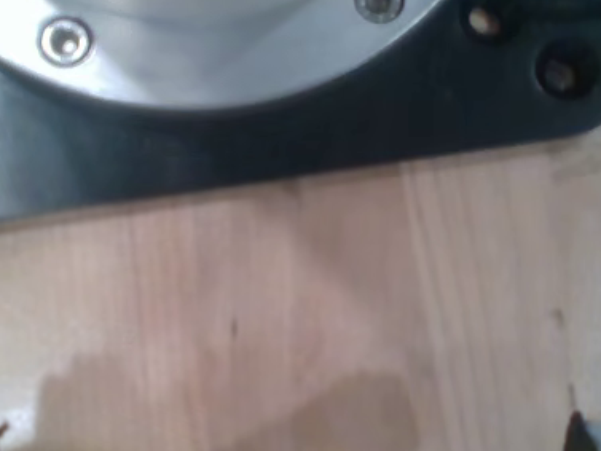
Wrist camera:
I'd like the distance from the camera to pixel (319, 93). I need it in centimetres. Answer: ~16.3 cm.
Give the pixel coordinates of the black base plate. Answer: (211, 153)
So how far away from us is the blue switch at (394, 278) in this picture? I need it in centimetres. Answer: Blue switch not found.
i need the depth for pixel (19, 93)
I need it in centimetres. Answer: ~16.2 cm.
